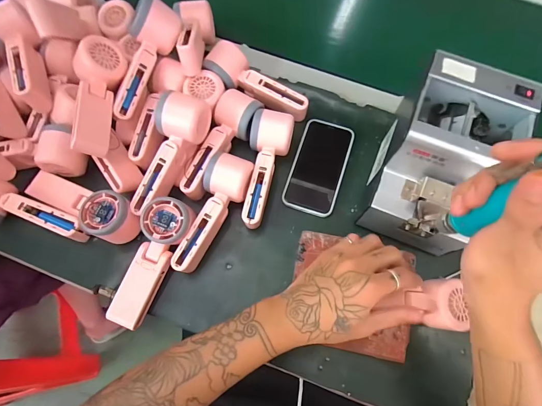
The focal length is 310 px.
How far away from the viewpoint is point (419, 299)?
1.105ft

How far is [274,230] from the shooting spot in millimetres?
432

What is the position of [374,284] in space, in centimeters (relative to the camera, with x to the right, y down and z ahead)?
(9.9, 7.8, 28.3)

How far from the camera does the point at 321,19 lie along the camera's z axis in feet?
5.01

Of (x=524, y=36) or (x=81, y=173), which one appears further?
(x=524, y=36)

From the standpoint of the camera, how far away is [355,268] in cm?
29.1

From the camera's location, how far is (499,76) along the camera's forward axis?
0.33m

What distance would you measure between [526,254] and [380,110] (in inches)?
13.20

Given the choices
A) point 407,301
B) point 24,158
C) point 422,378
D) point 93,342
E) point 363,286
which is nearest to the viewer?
point 363,286

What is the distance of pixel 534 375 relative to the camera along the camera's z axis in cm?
22.7

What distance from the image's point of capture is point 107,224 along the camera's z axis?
15.14 inches

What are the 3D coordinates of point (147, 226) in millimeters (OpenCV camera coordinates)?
(-151, 30, 379)

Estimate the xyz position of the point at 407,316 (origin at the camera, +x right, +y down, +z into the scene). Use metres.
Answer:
(0.143, 0.119, 0.307)

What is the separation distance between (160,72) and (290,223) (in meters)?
0.28

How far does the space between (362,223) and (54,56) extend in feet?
1.60

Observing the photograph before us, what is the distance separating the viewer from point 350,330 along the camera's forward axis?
28.9 centimetres

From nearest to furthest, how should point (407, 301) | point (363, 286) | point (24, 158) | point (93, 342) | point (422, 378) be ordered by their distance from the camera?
point (363, 286)
point (407, 301)
point (422, 378)
point (24, 158)
point (93, 342)

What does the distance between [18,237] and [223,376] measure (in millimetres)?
375

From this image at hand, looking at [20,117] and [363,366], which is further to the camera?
[20,117]

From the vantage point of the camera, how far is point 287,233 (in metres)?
0.43

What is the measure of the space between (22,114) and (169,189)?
0.745 ft

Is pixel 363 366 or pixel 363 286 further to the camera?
pixel 363 366

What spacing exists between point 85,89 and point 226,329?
0.35 meters
